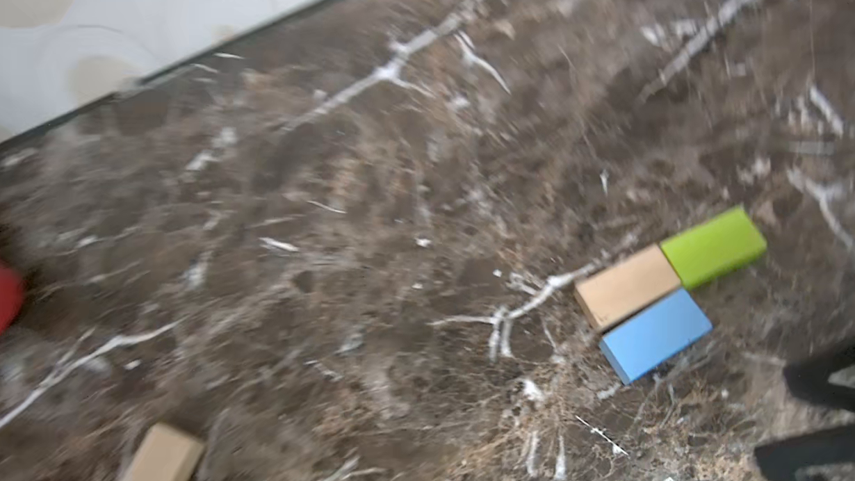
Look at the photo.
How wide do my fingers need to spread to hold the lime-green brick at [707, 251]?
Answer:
3.3 cm.
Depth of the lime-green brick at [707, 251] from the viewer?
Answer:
29.5 cm.
